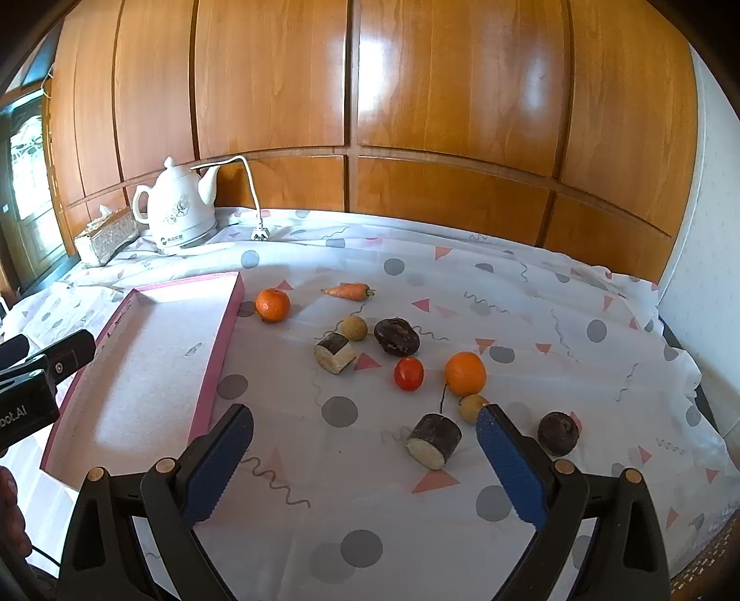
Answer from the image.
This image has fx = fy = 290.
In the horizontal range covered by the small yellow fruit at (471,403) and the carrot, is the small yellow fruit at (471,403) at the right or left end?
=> right
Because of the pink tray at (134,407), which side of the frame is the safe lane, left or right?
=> right
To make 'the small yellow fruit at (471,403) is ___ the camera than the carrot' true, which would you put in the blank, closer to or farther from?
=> closer to
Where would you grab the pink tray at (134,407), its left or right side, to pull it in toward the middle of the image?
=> right
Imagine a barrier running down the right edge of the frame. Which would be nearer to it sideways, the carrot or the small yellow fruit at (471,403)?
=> the small yellow fruit
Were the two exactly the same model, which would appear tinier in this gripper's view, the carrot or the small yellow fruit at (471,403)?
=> the carrot
